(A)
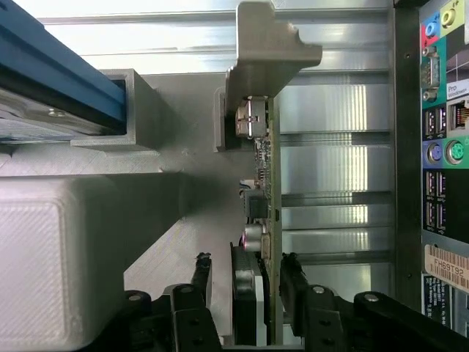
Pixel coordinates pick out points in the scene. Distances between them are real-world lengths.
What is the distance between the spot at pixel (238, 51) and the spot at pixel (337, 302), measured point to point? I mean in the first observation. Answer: Around 8.6 cm.
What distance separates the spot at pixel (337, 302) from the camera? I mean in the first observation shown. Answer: 9.8 cm.
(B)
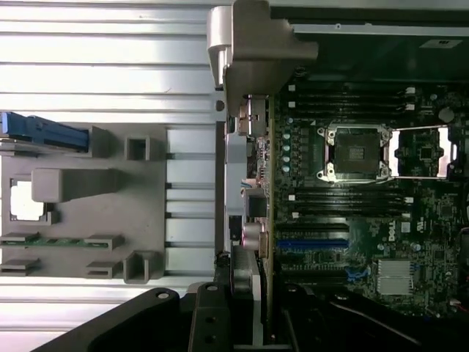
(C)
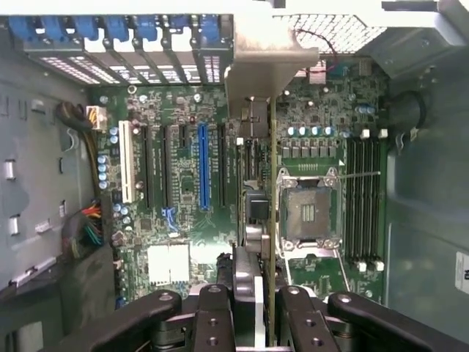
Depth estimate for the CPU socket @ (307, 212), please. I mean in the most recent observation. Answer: About 32.5 cm from the camera.
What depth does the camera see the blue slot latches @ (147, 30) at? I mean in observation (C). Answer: 19.1 cm, roughly.
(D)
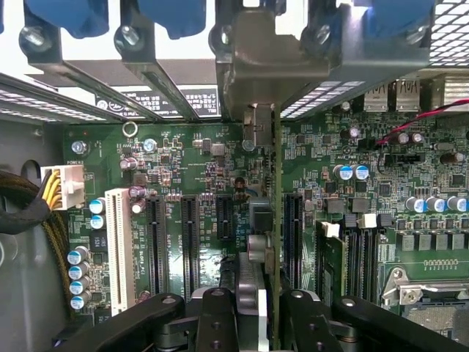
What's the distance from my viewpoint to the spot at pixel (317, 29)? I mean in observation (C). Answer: The spot at pixel (317, 29) sits about 20.8 cm away.
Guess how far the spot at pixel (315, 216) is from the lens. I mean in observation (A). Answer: Its depth is about 19.1 cm.
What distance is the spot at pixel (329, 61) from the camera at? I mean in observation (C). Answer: Estimated at 29.1 cm.
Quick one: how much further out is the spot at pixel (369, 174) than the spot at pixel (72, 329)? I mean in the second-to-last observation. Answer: My estimate is 10.2 cm.
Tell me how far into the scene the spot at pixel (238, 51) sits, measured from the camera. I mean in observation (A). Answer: I'd estimate 6.3 cm.
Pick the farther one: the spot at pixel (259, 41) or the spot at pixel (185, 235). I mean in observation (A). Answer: The spot at pixel (185, 235), it's more distant.
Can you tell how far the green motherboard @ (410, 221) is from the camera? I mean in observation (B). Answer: 37.1 cm, roughly.
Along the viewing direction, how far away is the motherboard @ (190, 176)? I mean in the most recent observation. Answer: It's about 17.2 cm away.
